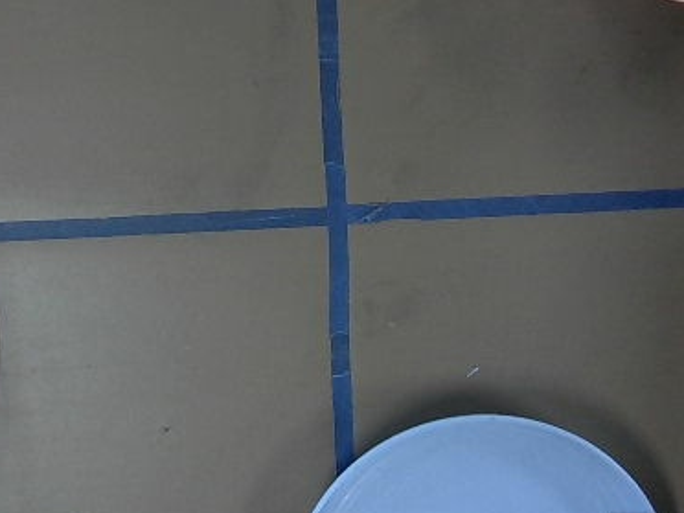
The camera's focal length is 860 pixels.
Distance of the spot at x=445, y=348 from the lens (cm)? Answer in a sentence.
From the viewpoint of this photo, the spot at x=445, y=348 is 45 centimetres away.

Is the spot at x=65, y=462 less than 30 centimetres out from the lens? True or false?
false

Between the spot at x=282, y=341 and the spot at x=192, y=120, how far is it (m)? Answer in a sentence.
A straight line from the spot at x=192, y=120 to the spot at x=282, y=341 would be 0.12 metres long.

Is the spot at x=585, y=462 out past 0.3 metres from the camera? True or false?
true

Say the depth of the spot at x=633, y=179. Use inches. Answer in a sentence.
Relative to the camera, the spot at x=633, y=179 sits at a depth of 17 inches.

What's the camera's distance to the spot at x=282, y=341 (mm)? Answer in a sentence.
The z-distance from the camera to the spot at x=282, y=341 is 445 millimetres.

